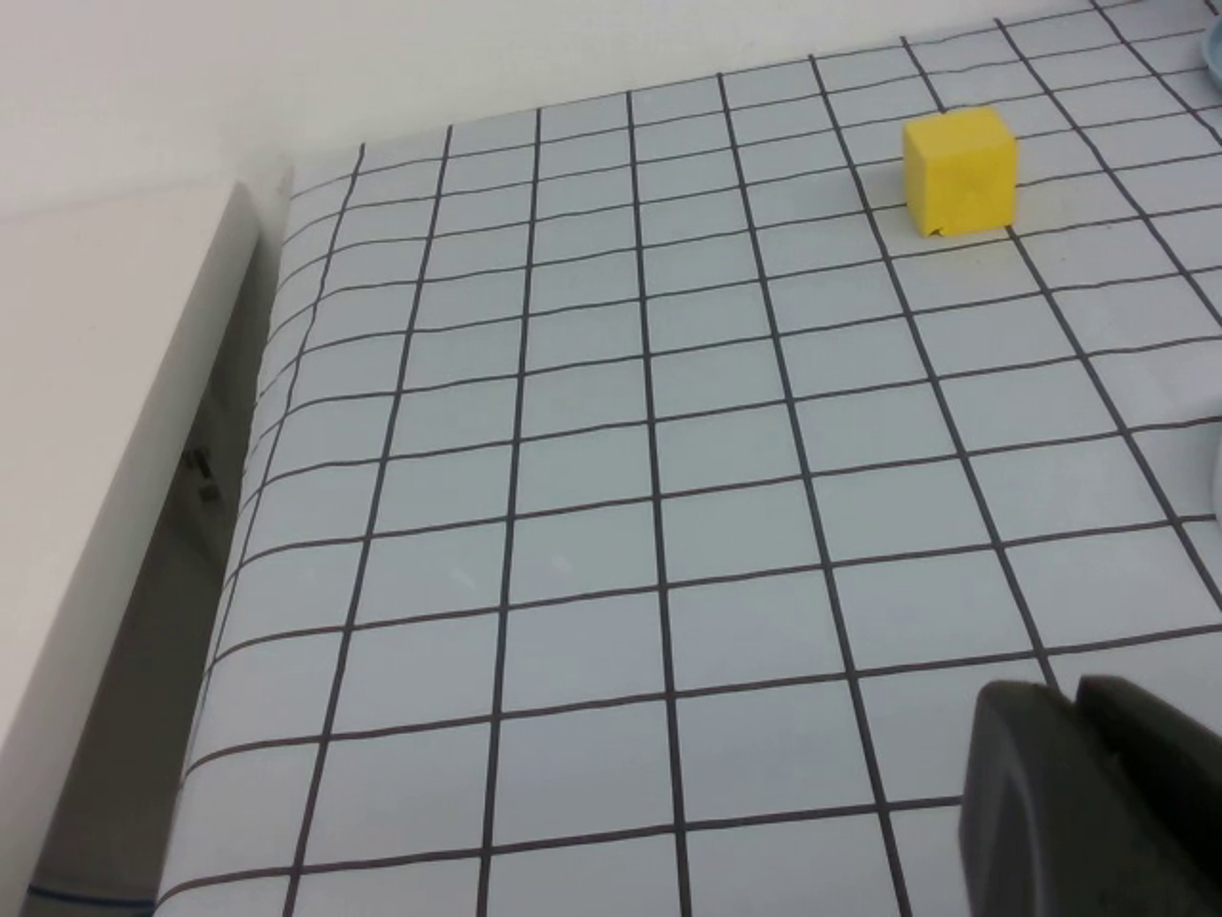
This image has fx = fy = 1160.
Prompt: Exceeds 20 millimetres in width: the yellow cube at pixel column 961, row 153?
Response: Yep.

